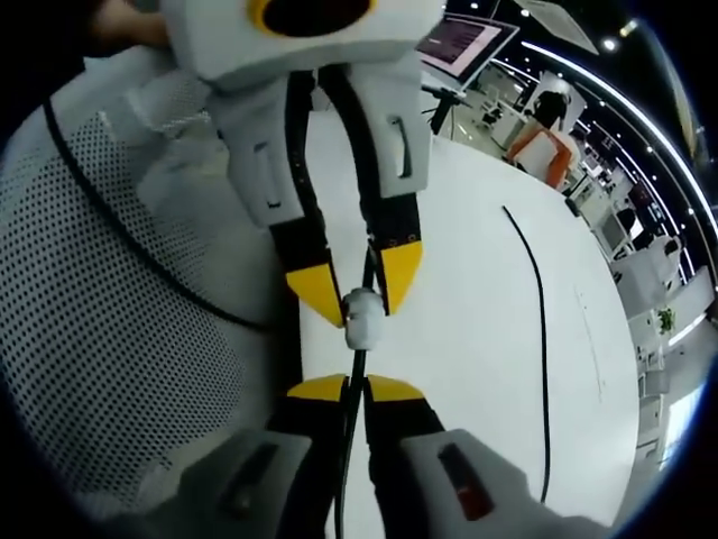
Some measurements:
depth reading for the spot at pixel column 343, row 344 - 21 centimeters
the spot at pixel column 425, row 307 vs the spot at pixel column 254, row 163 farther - the spot at pixel column 425, row 307
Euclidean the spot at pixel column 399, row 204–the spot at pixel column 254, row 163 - 6 centimeters
